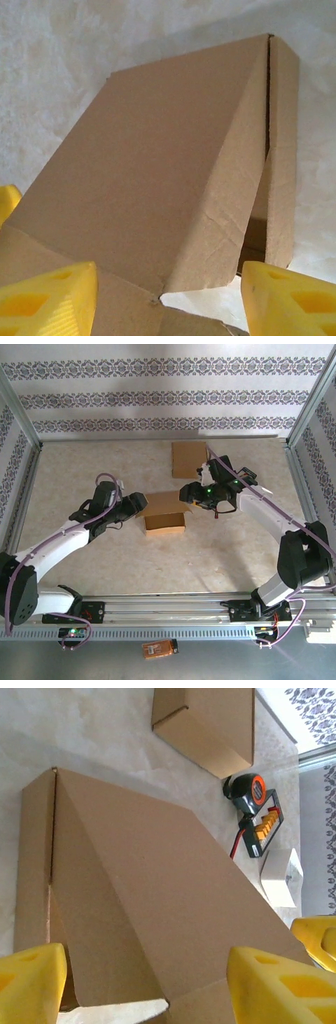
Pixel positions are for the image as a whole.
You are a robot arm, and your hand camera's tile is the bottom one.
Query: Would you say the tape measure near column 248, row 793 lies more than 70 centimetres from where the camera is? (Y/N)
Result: N.
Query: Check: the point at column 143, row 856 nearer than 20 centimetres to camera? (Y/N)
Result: Y.
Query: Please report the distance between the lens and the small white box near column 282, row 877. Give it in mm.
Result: 475 millimetres.
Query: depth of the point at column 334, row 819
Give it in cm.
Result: 71.7 centimetres.
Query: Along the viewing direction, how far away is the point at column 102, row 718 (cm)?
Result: 26.5 centimetres.
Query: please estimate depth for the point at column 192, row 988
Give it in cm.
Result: 10.7 centimetres.
